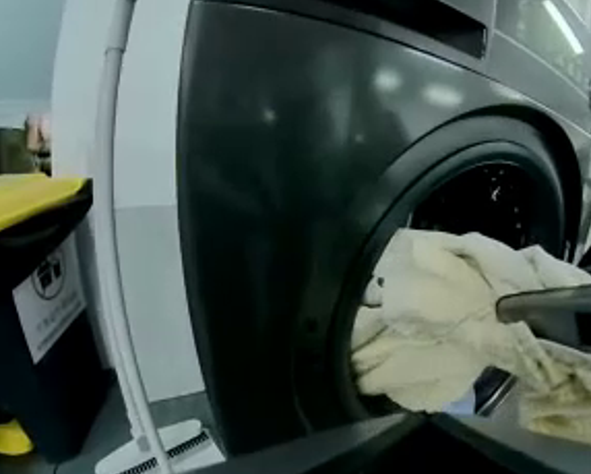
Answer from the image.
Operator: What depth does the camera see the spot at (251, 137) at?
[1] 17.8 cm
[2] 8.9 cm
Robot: [1] 17.8 cm
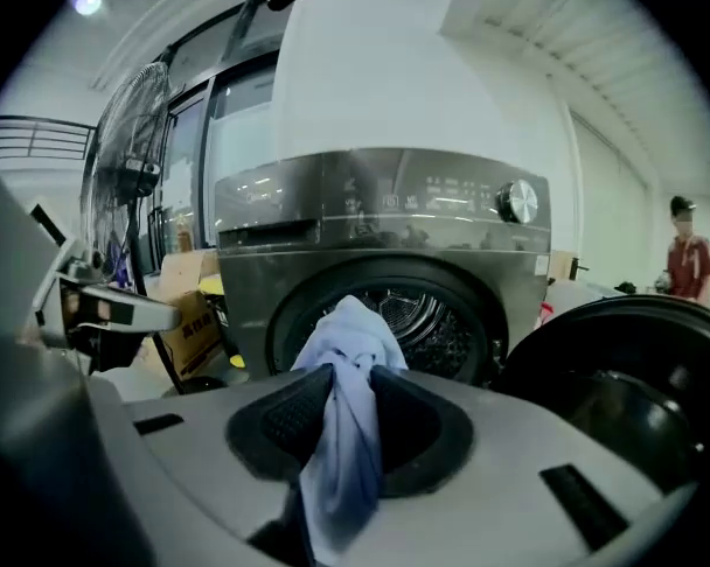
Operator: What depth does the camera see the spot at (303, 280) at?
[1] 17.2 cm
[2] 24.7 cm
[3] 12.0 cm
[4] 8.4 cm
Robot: [2] 24.7 cm
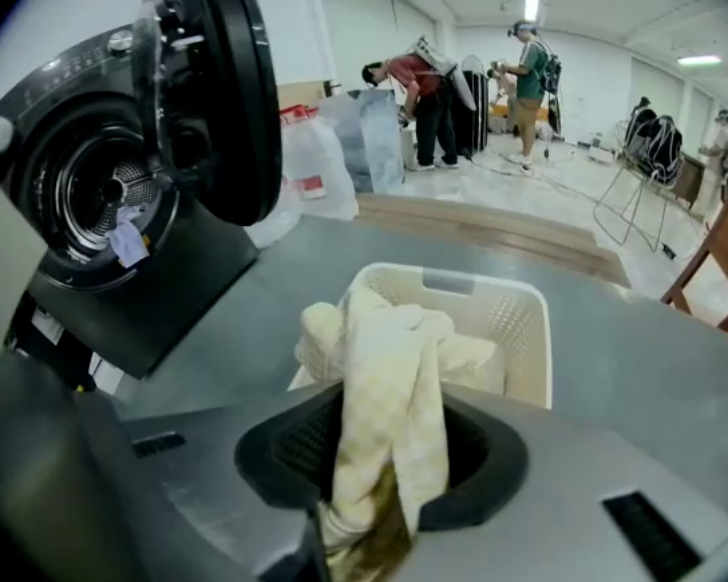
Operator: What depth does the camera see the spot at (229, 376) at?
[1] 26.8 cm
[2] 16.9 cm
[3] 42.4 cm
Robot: [3] 42.4 cm
